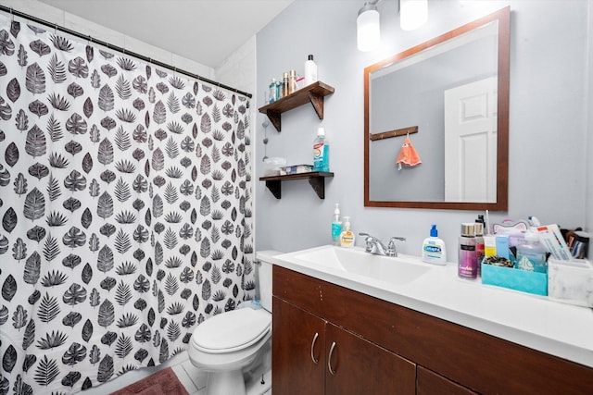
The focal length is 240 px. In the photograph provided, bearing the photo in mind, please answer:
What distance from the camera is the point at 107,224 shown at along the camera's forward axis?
138 cm

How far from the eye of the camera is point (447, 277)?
32.0 inches

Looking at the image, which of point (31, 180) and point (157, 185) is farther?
point (157, 185)

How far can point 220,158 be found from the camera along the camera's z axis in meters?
1.85

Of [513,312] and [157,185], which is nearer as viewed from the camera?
[513,312]

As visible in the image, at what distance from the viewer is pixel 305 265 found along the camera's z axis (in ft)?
3.11

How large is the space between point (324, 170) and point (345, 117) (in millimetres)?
321

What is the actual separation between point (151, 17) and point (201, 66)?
2.28ft

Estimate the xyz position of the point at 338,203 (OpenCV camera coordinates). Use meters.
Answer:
(0.24, 0.04, 1.38)

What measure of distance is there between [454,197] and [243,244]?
5.07ft

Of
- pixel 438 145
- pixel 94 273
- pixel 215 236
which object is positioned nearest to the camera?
pixel 438 145

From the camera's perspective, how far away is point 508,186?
33.5 inches

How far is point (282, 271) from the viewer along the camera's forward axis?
41.8 inches

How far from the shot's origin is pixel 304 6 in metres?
1.59

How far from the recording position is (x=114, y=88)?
1.40m

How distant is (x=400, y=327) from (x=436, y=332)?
0.31 ft

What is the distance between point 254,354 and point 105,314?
0.90 metres

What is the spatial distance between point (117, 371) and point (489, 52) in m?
2.43

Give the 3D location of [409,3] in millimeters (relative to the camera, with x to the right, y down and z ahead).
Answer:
(478, -826, 1013)

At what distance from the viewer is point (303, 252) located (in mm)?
1177

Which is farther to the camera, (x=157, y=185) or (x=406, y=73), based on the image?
(x=157, y=185)

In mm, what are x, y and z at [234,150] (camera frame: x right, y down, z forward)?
(-500, -384, 1937)

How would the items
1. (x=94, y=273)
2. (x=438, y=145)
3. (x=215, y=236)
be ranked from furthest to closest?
(x=215, y=236) → (x=94, y=273) → (x=438, y=145)
